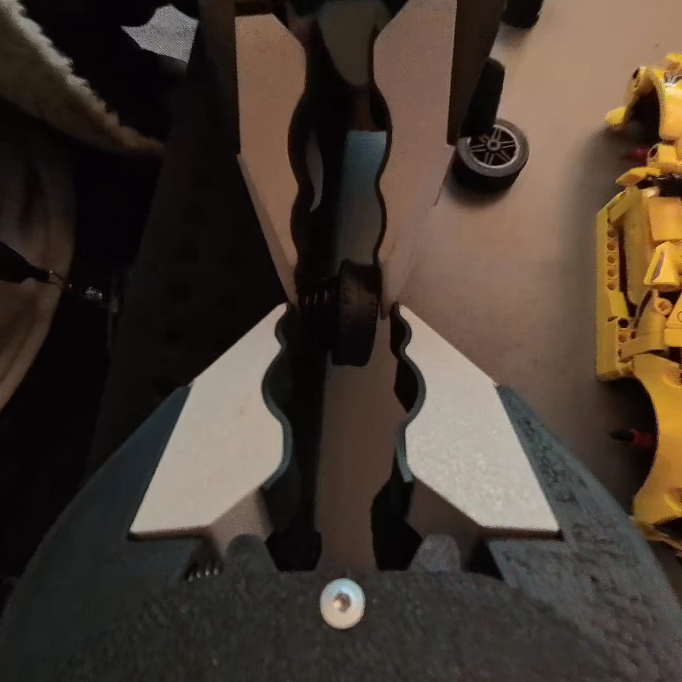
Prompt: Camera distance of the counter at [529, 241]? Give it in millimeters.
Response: 214 millimeters

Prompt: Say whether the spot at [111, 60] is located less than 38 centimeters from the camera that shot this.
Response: Yes

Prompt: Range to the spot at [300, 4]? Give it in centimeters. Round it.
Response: 13 centimeters

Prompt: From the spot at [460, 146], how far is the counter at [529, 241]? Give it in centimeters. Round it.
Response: 7 centimeters

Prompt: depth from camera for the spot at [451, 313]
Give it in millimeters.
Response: 204 millimeters

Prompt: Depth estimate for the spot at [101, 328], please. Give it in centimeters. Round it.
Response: 26 centimeters

